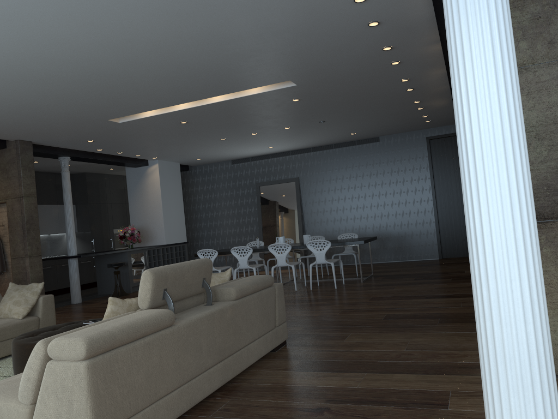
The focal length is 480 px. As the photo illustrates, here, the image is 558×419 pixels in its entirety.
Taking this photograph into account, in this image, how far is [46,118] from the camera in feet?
22.8

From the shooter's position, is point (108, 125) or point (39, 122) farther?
point (108, 125)

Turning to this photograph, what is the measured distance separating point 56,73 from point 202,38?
69.1 inches

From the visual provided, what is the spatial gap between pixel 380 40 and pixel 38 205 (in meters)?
9.54

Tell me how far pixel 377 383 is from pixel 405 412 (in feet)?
1.70

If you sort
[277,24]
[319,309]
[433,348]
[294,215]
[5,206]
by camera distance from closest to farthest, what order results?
1. [433,348]
2. [277,24]
3. [319,309]
4. [5,206]
5. [294,215]

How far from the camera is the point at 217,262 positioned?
43.3ft

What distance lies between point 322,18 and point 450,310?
3.41 meters

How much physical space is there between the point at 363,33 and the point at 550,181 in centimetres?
260

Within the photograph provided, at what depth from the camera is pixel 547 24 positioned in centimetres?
308

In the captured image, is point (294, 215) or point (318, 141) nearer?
point (318, 141)

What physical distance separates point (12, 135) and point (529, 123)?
7.56 m

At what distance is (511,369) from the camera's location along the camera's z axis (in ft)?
4.02

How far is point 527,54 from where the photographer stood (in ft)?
10.2

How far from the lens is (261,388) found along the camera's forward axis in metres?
3.45

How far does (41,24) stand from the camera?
4015 mm

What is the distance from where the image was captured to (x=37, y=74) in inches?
203

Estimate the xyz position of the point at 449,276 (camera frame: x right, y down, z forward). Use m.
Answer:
(2.84, 1.12, 8.06)

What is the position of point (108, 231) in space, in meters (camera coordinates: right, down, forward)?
(-4.62, 0.58, 13.11)

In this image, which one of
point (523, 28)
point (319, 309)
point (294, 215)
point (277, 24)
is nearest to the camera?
point (523, 28)

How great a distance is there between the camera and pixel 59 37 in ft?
14.2

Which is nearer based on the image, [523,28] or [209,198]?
[523,28]

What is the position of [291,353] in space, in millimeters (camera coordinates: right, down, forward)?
(109, 1276, 4277)
